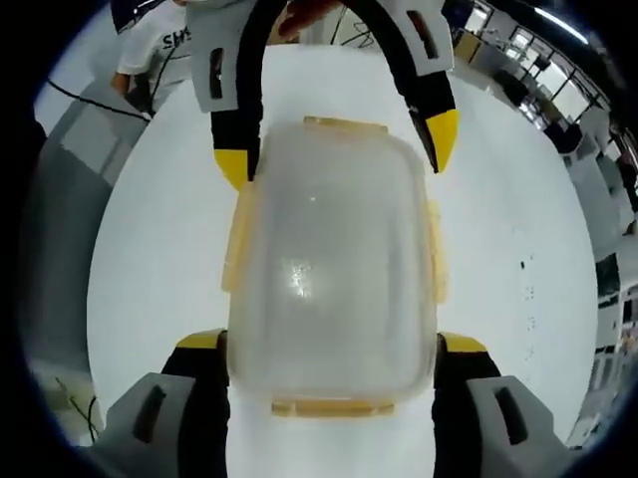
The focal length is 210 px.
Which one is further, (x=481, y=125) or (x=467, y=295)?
(x=481, y=125)

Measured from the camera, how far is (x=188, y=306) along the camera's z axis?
15.3 cm

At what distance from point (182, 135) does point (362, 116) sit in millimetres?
246

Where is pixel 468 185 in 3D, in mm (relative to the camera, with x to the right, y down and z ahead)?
(180, -73, 219)

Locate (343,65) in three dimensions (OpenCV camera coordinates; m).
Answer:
(0.031, -0.331, 0.290)

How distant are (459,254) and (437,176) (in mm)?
95

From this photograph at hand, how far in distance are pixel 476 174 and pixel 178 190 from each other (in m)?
0.37

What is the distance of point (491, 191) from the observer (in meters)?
0.22

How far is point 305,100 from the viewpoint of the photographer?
0.794ft

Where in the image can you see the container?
(329, 269)

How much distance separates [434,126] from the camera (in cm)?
8.8

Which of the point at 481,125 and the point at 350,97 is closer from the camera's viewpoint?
the point at 350,97

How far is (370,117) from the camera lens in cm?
23.8

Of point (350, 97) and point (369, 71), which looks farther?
point (369, 71)

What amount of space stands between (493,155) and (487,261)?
8.09 inches

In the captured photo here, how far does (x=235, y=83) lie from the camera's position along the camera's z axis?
0.229 feet

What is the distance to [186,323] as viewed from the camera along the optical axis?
0.485ft

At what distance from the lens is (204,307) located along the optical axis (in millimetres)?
154
